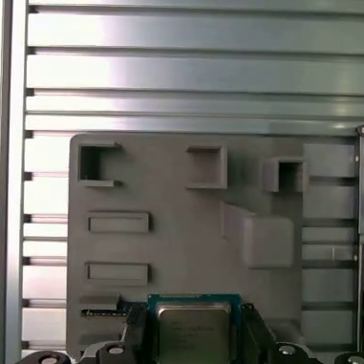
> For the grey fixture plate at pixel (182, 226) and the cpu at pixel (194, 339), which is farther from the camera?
the grey fixture plate
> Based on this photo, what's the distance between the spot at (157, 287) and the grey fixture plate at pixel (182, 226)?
approximately 6.0 cm
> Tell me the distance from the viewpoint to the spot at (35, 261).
approximately 35.5 cm
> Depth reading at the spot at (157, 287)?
approximately 35.1 cm
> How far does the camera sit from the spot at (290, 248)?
approximately 21.5 cm
